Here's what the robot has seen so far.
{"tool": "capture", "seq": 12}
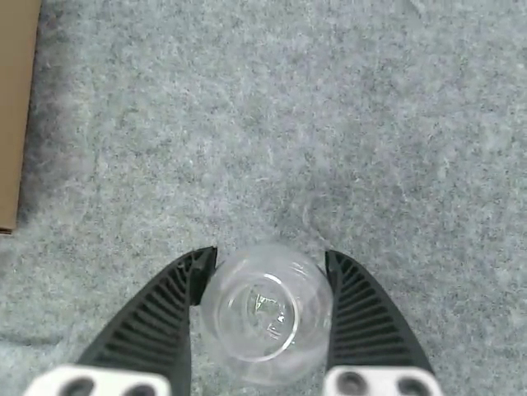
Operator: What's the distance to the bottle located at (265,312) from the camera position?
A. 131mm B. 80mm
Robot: A
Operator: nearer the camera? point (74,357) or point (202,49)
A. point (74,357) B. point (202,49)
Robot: A
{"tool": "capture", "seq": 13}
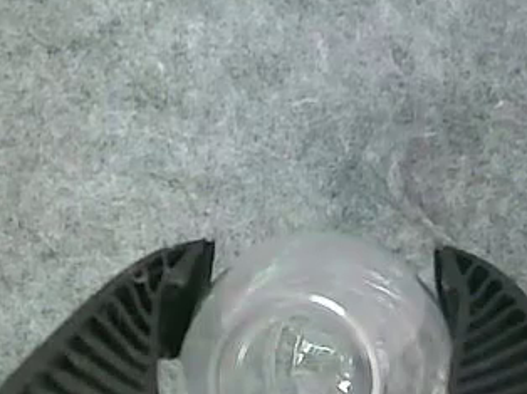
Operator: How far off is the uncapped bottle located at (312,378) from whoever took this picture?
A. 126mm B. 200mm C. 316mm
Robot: A
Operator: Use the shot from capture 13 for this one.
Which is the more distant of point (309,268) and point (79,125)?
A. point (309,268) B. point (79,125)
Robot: B
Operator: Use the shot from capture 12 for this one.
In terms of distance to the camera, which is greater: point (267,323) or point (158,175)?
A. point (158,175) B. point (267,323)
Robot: A
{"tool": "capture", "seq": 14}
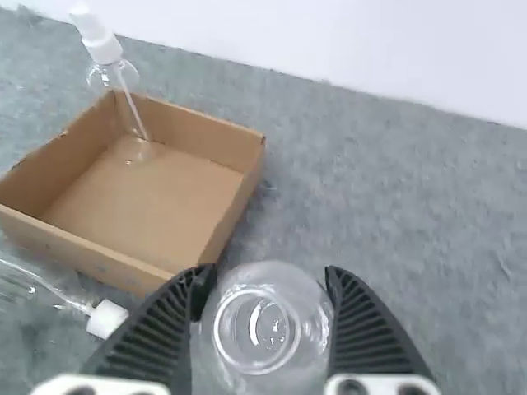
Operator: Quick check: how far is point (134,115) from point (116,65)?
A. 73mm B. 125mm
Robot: A
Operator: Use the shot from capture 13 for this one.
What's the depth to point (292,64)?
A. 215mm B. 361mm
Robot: A
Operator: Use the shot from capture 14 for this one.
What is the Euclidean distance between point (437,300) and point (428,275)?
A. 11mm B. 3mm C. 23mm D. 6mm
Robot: C
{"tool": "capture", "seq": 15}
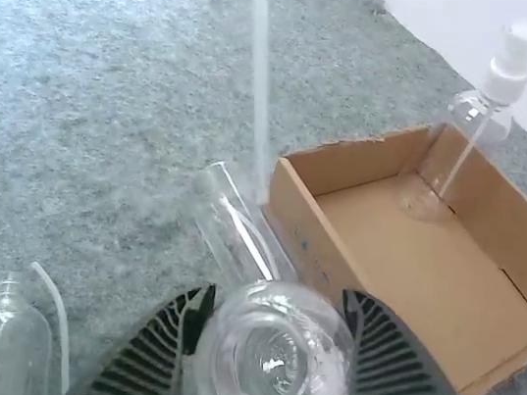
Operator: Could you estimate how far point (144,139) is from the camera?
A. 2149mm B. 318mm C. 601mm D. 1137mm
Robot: B
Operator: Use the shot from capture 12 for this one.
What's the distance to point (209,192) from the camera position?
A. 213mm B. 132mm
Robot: A
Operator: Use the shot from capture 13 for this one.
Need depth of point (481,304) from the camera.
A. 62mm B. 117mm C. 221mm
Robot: B
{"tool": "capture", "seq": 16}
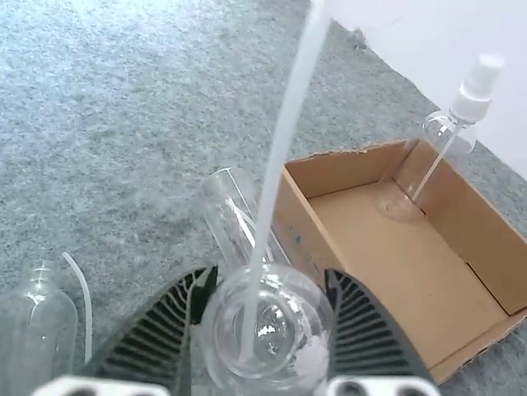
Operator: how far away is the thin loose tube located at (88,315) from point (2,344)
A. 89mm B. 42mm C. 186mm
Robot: B
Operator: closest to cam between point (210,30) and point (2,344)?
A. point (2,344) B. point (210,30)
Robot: A
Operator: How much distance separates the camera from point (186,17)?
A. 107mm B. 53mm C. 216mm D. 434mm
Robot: D
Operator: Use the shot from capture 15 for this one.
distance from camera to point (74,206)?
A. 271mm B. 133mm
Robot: A
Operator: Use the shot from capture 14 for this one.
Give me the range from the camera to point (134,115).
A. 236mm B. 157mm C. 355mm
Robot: C
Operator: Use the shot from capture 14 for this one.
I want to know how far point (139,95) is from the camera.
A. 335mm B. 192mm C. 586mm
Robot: A
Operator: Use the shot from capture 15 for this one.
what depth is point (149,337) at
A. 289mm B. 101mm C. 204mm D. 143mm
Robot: B
